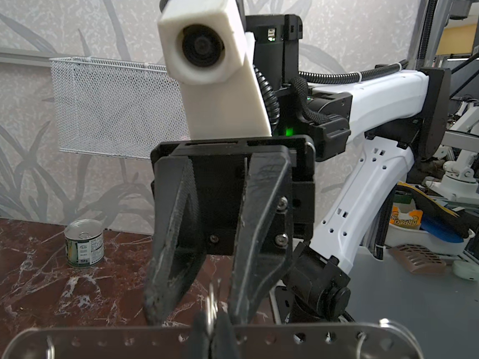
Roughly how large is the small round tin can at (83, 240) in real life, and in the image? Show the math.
Real size ≈ 9.2 cm
Edges: (83, 219), (85, 266)
Size in the image = sqrt((85 - 83)^2 + (266 - 219)^2) = 47 px
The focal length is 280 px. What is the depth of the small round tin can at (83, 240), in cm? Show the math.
Distance from the camera = focal length * real size / size in the image = 280 * 9.2 / 47 = 54.8 cm
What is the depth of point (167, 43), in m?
0.13
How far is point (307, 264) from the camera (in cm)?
41.3
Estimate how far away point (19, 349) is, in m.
0.10
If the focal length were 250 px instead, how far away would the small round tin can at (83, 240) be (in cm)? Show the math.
Distance from the camera = focal length * real size / size in the image = 250 * 9.2 / 47 = 48.9 cm
